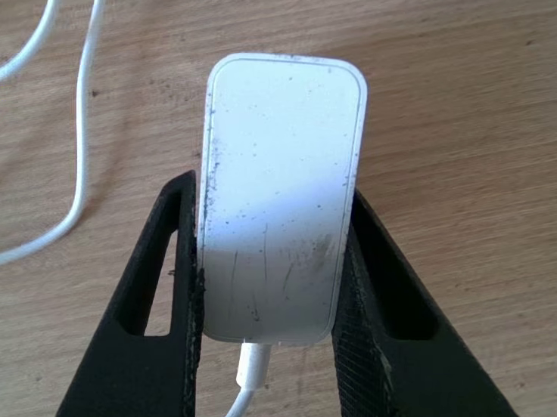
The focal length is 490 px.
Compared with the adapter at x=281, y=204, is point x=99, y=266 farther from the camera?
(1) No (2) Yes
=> (2)
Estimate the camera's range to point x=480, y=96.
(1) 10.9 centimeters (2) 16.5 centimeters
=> (2)
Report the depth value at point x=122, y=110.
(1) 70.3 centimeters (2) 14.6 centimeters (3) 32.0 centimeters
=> (2)
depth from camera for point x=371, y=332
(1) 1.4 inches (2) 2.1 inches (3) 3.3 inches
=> (3)
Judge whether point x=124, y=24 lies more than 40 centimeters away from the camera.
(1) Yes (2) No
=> (2)
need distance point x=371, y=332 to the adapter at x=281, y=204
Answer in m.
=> 0.031 meters
